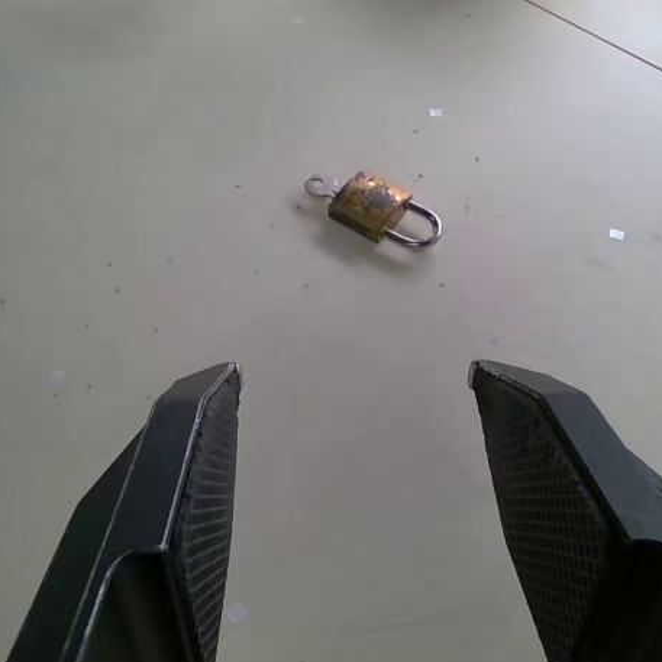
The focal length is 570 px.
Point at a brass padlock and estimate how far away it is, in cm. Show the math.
Pixel: (370, 203)
Opposite edges: (311, 176), (438, 239)
Size in pixels = √((438 - 311)² + (239 - 176)²) = 142 px
Actual size ≈ 5.9 cm
Depth = focal length × actual size / size in pixels = 570 × 5.9 / 142 = 23.7 cm
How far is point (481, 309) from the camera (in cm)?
21.0
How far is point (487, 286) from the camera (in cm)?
21.5
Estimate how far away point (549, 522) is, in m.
0.07
